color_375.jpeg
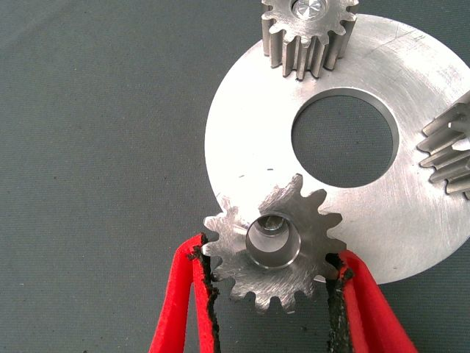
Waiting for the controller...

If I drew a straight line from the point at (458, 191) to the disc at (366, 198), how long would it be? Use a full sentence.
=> Measured point to point, the point at (458, 191) and the disc at (366, 198) are 3.7 cm apart.
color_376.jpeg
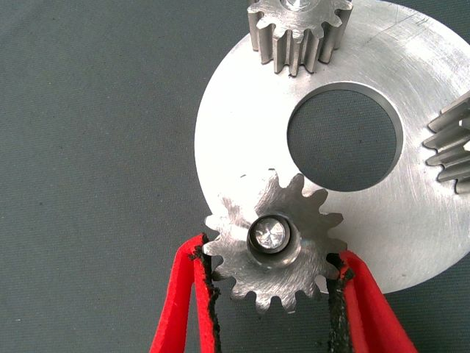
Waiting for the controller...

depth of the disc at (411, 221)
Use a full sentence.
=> From the viewpoint of this photo, the disc at (411, 221) is 12.0 cm away.
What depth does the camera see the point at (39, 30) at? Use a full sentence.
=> In this image, the depth of the point at (39, 30) is roughly 16.0 cm.
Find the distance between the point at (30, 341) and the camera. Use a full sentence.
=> From where the picture was taken, the point at (30, 341) is about 13.5 cm away.
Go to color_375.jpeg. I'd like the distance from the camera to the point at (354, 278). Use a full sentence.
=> By my estimate, the point at (354, 278) is 7.7 cm from the camera.
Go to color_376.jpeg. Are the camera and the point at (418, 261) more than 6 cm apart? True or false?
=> True.
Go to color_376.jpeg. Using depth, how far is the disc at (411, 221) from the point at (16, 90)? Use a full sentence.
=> A string stretched from the disc at (411, 221) to the point at (16, 90) would measure 20.9 cm.
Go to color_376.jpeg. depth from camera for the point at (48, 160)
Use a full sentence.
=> The z-distance from the camera to the point at (48, 160) is 14.7 cm.
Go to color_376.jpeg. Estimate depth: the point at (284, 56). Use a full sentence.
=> The point at (284, 56) lies at roughly 12.4 cm from the camera.
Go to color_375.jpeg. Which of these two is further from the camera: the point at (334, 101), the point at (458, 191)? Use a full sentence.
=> Depth comparison of the point at (334, 101) and the point at (458, 191): the farther is the point at (334, 101).
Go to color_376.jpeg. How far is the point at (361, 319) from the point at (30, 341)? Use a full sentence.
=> From the point at (361, 319) to the point at (30, 341) it is 15.1 cm.
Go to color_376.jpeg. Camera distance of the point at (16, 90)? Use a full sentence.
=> The point at (16, 90) appears at a camera distance of 15.5 cm.
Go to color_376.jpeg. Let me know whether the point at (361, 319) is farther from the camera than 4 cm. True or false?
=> True.
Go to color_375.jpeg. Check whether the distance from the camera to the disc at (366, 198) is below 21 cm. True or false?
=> True.
